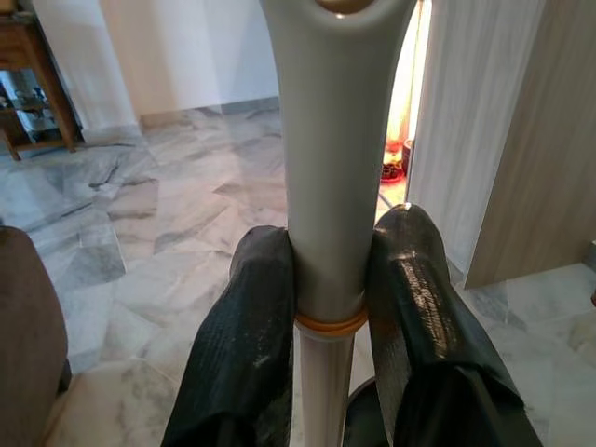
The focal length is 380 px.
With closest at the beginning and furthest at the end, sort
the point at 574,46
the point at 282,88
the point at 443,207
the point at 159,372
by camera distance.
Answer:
the point at 282,88 → the point at 574,46 → the point at 159,372 → the point at 443,207

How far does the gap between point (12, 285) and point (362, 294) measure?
928 mm

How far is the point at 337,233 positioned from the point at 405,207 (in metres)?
0.03

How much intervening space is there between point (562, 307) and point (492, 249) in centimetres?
25.4

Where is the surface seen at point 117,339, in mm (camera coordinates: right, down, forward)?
(-513, 324, 1050)

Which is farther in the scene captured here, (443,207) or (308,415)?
(443,207)

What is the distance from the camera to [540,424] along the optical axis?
2.639ft

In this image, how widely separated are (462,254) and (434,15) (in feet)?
2.19

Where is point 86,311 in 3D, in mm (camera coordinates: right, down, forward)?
(-655, 269, 1144)

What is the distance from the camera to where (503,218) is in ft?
3.26

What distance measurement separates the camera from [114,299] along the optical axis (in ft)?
3.86

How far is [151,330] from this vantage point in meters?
1.07

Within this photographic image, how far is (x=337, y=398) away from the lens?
130 mm

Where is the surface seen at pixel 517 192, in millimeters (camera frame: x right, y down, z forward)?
(544, -78, 954)

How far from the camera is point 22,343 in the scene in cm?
77.1

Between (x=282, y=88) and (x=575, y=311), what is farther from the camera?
(x=575, y=311)

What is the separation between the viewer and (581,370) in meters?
0.90

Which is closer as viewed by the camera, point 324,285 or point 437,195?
point 324,285

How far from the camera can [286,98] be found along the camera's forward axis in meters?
0.07

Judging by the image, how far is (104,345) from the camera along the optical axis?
40.84 inches

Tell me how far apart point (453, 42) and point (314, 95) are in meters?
1.08

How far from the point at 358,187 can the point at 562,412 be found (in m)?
1.02

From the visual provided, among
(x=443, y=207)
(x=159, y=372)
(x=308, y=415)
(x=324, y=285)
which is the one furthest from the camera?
(x=443, y=207)
